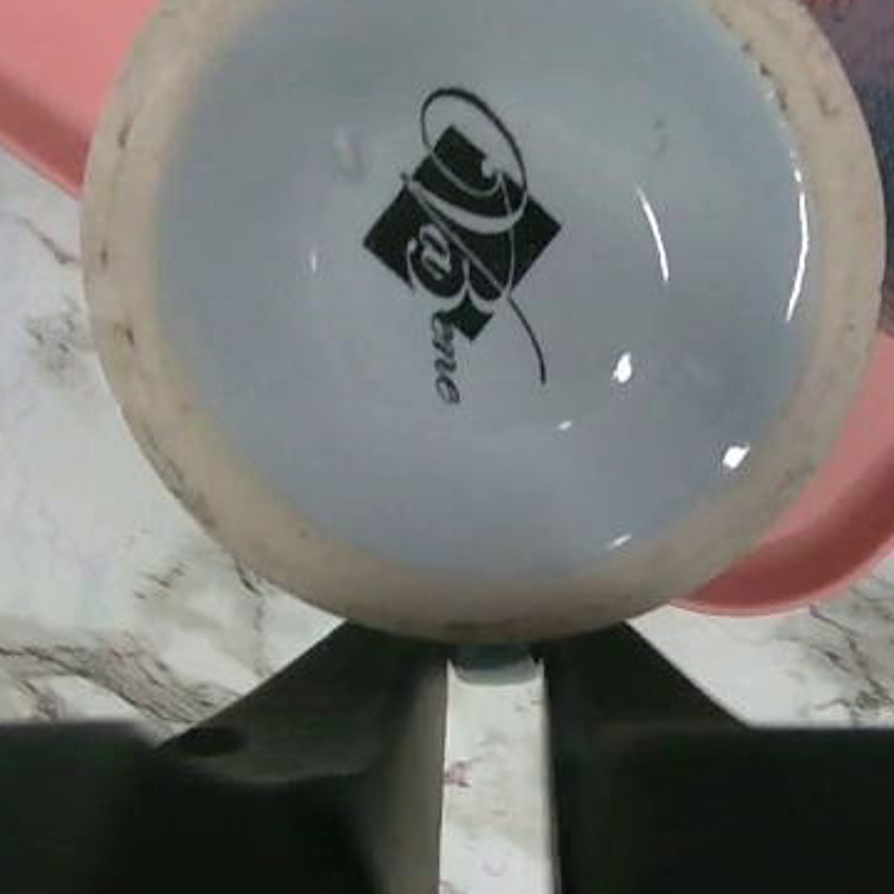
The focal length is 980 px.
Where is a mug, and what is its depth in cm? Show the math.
Location: (485, 209)
Edges: (132, 47), (833, 437)
Span in the image = √((833 − 132)² + (437 − 47)²) = 802 px
Physical span ≈ 6.6 cm
Depth = focal length × physical span / span in the image = 980 × 6.6 / 802 = 8.1 cm
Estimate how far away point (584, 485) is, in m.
0.09
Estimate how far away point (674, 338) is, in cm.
8.4
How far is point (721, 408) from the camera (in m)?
0.08
